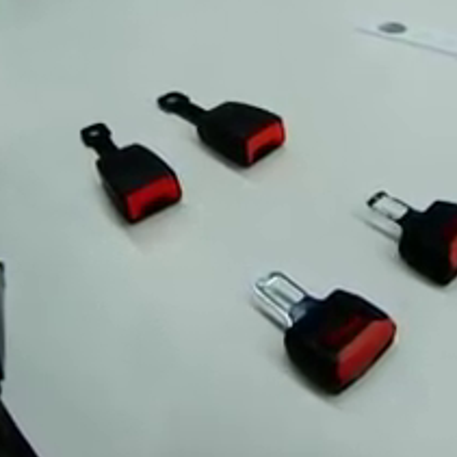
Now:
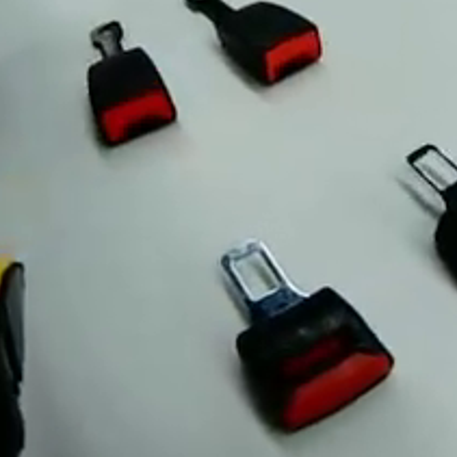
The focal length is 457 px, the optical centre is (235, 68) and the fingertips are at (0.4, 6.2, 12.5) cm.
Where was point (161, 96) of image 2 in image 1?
[170, 180]
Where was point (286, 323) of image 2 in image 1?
[318, 316]
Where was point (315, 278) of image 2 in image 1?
[325, 285]
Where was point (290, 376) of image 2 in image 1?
[332, 346]
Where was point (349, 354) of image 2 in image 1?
[368, 322]
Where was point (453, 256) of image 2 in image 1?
[414, 259]
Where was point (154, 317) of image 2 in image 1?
[209, 338]
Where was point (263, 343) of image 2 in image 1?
[305, 332]
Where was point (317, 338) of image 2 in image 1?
[345, 320]
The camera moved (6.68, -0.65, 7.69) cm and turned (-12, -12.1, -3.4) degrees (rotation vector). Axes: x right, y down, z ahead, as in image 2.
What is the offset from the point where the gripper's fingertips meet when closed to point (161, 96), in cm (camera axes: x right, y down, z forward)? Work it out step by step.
In image 1: (170, 180)
Lens distortion: small
Corrected for the turn = (170, 180) rotated by (12, 12.1, 3.4) degrees = (264, 80)
Shift in x = 264 − 161 = 103 px
Pixels from centre = 264 − 235 = 29 px
Depth = (focal length × move right − pixels from centre × move ahead) ÷ shift = (457 × 6.68 − 29 × 7.69) ÷ 103 = (3052.76 − 223.01) ÷ 103 = 2829.75 ÷ 103 = 27.5 cm
Right of the camera = (x − centre x) × depth ÷ focal length = (161 − 235) × 27.5 ÷ 457 = -4.5 cm
Down from the camera = (y − centre y) × depth ÷ focal length = (96 − 68) × 27.5 ÷ 457 = 1.7 cm
Offset = (right, down, depth) − fingertips = (-4.5, 1.7, 27.5) − (0.4, 6.2, 12.5) = (-4.9, -4.5, 15.0) cm
Between the fingers? no
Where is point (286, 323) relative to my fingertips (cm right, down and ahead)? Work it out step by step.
In image 1: (318, 316)
Lens distortion: large, but it mostly cancels out here
Corrected for the turn = (318, 316) rotated by (12, 12.1, 3.4) degrees = (399, 220)
Shift in x = 399 − 286 = 113 px
Pixels from centre = 399 − 235 = 164 px
Depth = (focal length × move right − pixels from centre × move ahead) ÷ shift = (457 × 6.68 − 164 × 7.69) ÷ 113 = (3052.76 − 1261.16) ÷ 113 = 1791.6 ÷ 113 = 15.9 cm
Right of the camera ≈ 2.0 cm
Down from the camera ≈ 10.1 cm
Offset = (right, down, depth) − fingertips = (2.0, 10.1, 15.9) − (0.4, 6.2, 12.5) = (1.6, 3.9, 3.4) cm
Between the fingers? no
